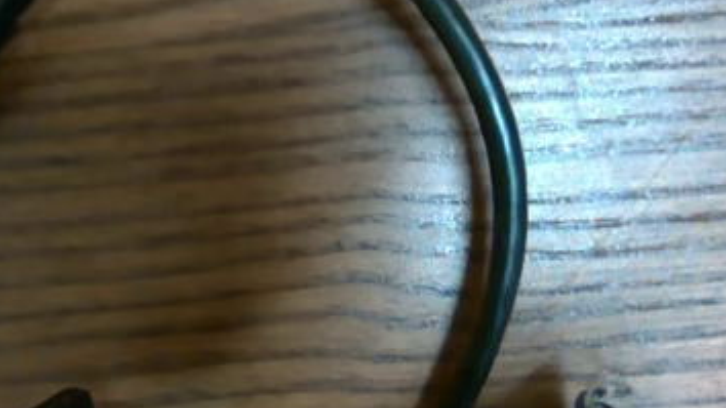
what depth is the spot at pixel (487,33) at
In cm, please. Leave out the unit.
9.9
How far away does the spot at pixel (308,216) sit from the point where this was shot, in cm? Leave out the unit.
10.1
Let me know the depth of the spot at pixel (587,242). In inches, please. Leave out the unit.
4.0
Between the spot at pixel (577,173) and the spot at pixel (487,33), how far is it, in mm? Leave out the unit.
25
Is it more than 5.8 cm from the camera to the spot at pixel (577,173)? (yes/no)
Yes.
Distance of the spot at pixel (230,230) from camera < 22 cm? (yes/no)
Yes.
